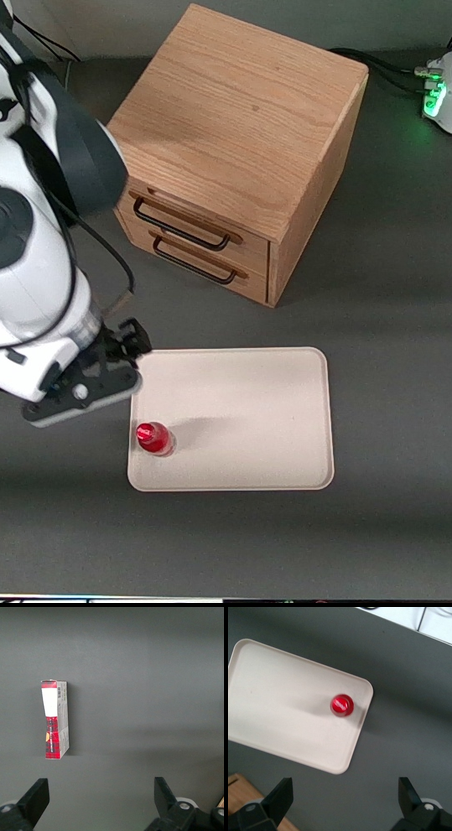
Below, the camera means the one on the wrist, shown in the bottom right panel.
the coke bottle seen at column 342, row 705 real width	51 mm
the coke bottle seen at column 342, row 705 distance to camera	363 mm
